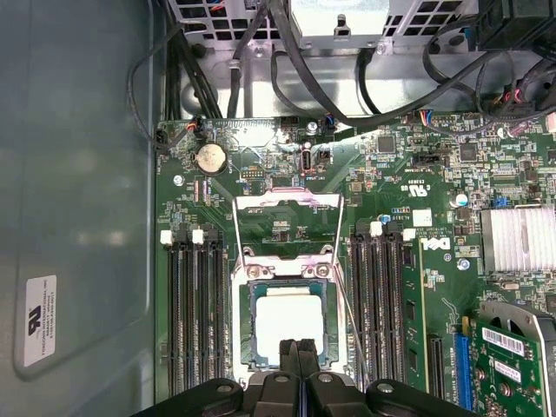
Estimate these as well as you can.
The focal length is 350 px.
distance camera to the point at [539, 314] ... 17 cm.
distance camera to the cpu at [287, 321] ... 23 cm.
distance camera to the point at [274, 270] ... 23 cm.
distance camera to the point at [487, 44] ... 20 cm.
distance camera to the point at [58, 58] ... 14 cm.
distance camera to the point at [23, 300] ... 12 cm.
